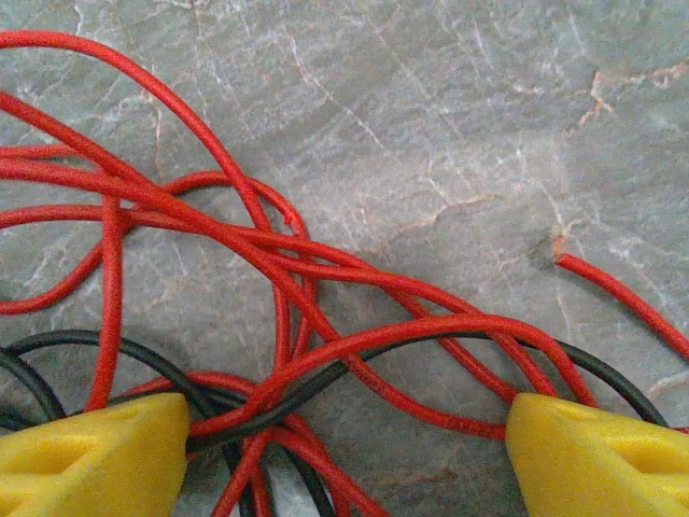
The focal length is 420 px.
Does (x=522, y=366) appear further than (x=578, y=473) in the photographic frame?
Yes

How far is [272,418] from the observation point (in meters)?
0.09

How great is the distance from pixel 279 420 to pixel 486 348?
49mm

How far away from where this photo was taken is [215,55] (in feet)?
0.35

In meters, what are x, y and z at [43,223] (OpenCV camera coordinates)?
(-0.078, -0.008, 0.106)

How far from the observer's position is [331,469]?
3.65 inches

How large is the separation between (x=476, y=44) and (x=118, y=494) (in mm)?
117

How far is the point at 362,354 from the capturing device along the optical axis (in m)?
0.10

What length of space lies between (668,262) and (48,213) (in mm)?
147

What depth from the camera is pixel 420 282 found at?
3.69 inches

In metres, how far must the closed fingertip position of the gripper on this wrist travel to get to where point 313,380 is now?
0.01

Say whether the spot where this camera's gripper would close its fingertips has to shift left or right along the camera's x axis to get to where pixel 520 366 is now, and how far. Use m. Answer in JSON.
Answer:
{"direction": "right", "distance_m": 0.038}

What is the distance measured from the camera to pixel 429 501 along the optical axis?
9.6cm

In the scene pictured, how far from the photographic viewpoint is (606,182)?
9.7 cm

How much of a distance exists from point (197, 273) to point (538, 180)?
3.33 inches

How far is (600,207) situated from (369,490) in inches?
3.34

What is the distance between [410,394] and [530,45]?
3.45 inches

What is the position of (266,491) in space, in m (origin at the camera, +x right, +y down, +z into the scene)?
(-0.020, 0.056, 0.099)

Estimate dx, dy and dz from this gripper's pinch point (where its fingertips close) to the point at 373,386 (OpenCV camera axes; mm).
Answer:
(5, -6, 1)

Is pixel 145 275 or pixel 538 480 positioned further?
pixel 145 275

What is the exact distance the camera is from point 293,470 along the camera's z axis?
0.10 metres

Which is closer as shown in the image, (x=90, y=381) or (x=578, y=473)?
(x=578, y=473)

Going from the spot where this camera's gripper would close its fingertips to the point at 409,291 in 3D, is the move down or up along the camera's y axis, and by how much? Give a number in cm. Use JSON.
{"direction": "up", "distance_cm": 2.7}

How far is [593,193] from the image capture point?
0.10 metres

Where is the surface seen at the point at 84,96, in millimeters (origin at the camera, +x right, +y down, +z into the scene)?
(-68, -41, 107)
